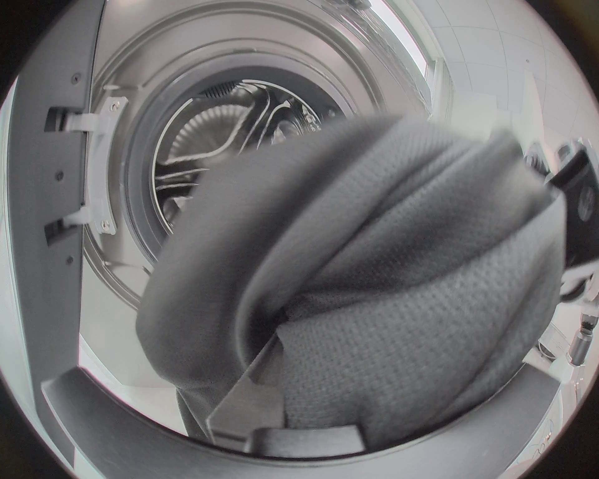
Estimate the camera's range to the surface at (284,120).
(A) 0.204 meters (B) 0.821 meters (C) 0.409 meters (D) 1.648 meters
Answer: C
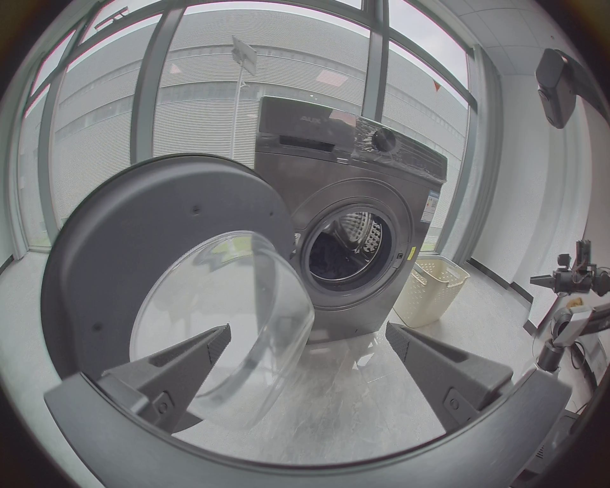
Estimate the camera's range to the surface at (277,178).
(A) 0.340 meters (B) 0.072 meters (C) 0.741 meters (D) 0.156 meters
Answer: A
